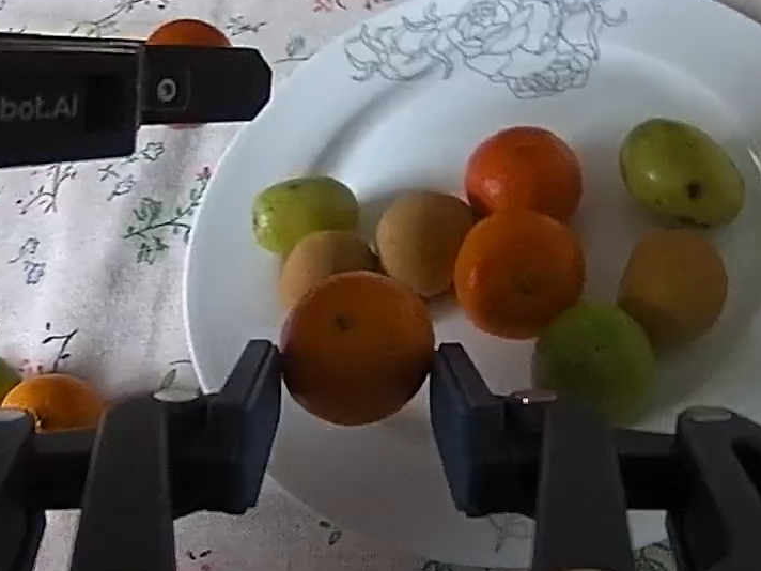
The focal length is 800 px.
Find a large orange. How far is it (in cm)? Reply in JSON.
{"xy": [518, 166], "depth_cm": 20.9}
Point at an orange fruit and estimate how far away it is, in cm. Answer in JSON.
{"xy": [358, 340], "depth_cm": 14.3}
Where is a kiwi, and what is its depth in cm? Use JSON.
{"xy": [417, 238], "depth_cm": 20.9}
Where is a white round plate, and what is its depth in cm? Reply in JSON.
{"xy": [388, 113], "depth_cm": 27.2}
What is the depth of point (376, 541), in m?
0.185
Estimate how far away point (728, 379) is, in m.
0.174
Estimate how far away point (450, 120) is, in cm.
26.4
